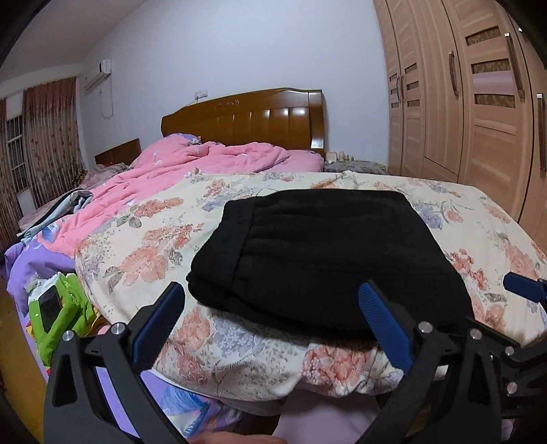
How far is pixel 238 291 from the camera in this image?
7.02 inches

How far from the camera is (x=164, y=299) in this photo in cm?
8.7

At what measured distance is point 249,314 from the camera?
180 mm

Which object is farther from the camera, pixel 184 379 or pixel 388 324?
pixel 184 379

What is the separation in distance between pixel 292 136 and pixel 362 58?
1.048 meters

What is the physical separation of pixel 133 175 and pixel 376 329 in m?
1.475

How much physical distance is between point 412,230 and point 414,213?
0.076 meters

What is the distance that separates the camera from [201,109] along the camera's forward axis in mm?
1867

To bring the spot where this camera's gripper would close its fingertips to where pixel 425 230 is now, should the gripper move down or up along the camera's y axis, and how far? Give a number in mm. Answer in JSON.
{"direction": "up", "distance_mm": 27}

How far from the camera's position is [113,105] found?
2109 millimetres

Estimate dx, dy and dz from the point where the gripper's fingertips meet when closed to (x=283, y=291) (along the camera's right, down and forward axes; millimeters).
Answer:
(9, 21, 43)

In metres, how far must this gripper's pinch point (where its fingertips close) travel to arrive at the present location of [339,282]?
0.074

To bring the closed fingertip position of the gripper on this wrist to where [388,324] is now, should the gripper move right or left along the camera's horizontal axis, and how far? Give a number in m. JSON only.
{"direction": "right", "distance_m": 0.050}

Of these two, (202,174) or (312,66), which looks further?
(312,66)

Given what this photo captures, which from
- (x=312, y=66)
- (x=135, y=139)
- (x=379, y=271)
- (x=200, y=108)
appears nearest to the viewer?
(x=379, y=271)

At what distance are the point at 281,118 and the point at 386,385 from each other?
6.258 ft

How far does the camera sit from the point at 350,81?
4.841 ft

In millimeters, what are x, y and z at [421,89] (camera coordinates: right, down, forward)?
(864, -786, 795)

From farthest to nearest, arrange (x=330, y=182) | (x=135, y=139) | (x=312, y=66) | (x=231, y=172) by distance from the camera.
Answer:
(x=135, y=139) > (x=312, y=66) > (x=231, y=172) > (x=330, y=182)

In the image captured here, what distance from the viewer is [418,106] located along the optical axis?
902 millimetres

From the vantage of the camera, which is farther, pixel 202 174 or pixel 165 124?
pixel 165 124

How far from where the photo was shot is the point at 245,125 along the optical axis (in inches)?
70.22

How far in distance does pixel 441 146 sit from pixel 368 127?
1.053 meters

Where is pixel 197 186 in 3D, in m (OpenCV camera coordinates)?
(-0.247, -0.128, 0.660)

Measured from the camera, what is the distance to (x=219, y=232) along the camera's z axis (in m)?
0.241

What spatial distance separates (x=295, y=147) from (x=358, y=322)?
1.769m

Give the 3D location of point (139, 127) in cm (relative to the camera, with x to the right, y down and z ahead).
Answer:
(-178.3, -132.2, 220.3)
